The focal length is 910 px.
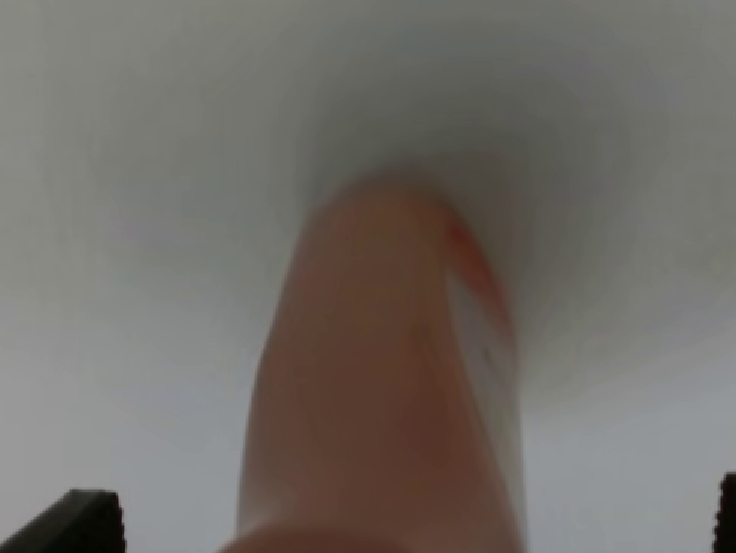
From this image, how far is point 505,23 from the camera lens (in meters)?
0.13

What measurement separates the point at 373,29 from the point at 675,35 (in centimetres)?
4.3

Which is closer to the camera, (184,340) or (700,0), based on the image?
(700,0)

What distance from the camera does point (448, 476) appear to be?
9.2 centimetres

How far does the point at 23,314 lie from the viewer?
0.530ft

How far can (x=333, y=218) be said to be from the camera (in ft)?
0.46

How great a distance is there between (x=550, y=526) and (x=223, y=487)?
0.210ft

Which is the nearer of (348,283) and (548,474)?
(348,283)

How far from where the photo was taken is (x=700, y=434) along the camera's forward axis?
0.16m

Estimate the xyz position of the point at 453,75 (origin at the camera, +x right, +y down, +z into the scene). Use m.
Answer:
(0.013, -0.030, 0.135)

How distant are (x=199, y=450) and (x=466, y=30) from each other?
0.304 feet

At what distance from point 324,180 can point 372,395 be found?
0.05 m

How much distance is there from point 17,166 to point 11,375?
42 mm

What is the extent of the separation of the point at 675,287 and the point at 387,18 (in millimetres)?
64

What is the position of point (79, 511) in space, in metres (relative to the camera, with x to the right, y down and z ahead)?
(-0.032, 0.026, 0.102)

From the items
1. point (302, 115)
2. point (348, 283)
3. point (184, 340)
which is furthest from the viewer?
point (184, 340)

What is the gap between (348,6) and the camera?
131 millimetres

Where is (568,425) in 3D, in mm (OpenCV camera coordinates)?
(36, 27, 164)

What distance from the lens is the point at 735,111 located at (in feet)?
0.44

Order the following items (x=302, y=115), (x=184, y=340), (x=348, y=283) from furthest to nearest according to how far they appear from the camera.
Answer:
(x=184, y=340)
(x=302, y=115)
(x=348, y=283)

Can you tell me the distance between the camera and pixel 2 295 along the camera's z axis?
0.525 feet

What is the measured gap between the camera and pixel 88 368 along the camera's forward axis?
0.545 feet

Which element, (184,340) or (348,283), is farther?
(184,340)
